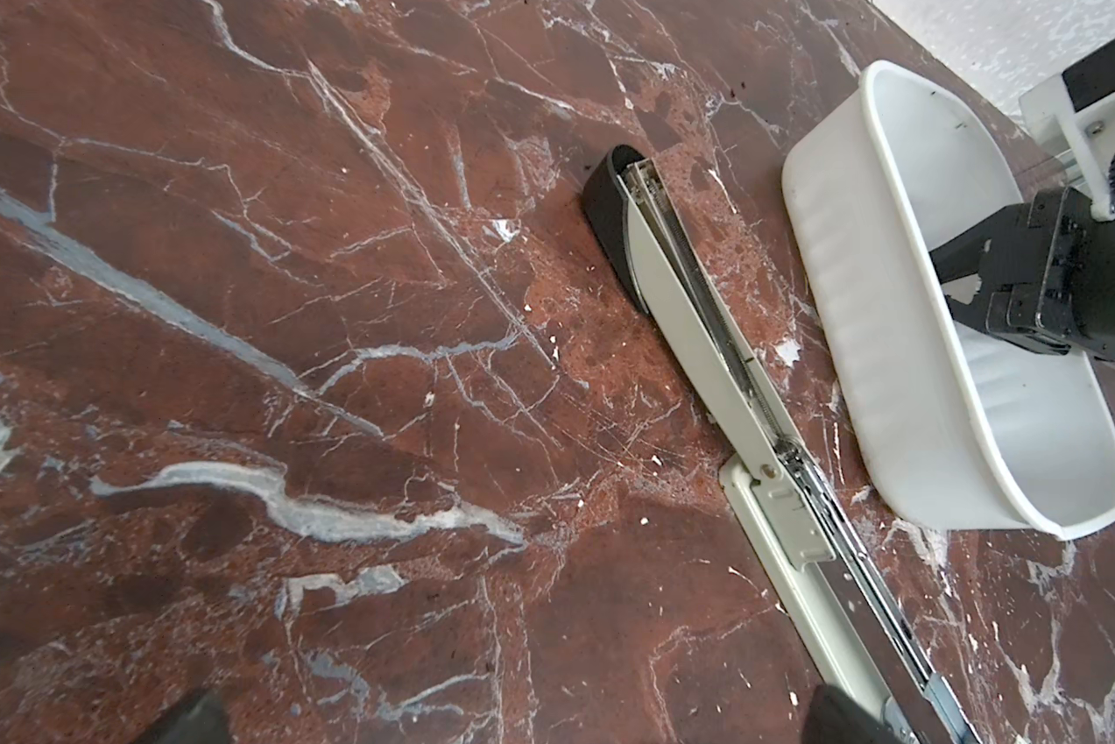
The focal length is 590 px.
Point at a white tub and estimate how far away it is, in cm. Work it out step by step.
Pixel: (945, 414)
Opposite edges: (854, 94), (1022, 527)
Apparent span = sqrt((1022 - 854)^2 + (527 - 94)^2) = 464 px
Real span: about 21.3 cm
Distance = focal length * real span / apparent span = 590 * 21.3 / 464 = 27.1 cm
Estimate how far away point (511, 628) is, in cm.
19.5
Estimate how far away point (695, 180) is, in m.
0.321
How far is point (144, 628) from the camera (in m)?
0.148
